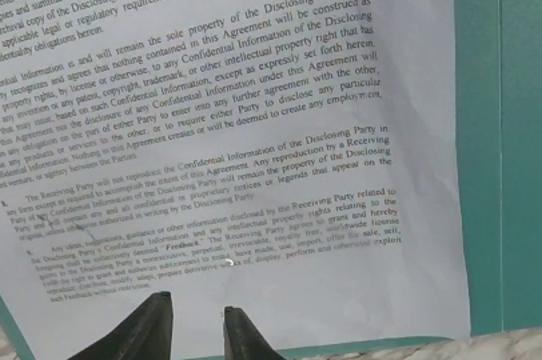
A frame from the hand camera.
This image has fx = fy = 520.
(1) If you want to line up with the open folder seen at (x=539, y=164), is it a left or a right move?
Solution: right
(2) How much distance separates the camera from the open folder seen at (x=539, y=164)? Answer in mm. Just the number.
Solution: 185
